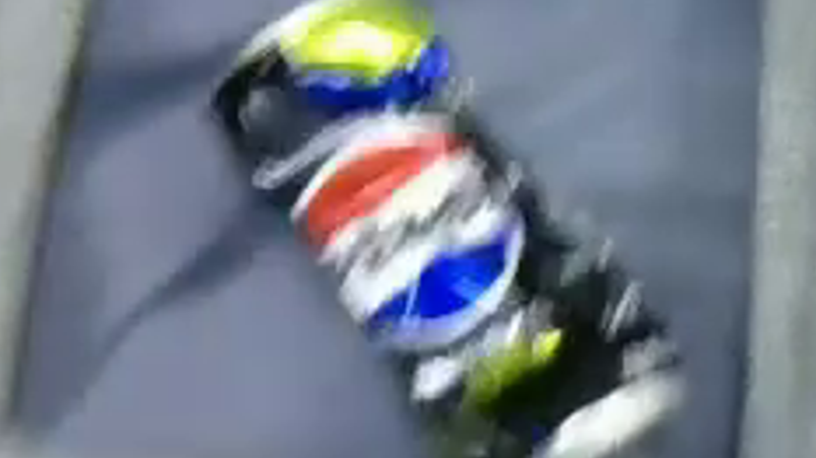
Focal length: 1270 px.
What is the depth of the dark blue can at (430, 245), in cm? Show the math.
Physical size ≈ 4.7 cm
Edges: (342, 305), (531, 179)
Size in pixels = √((531 − 342)² + (305 − 179)²) = 227 px
Distance from the camera = focal length × physical size / size in pixels = 1270 × 4.7 / 227 = 26.3 cm
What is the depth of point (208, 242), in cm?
28.1
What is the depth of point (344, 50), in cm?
24.5
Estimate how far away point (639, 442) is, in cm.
28.4
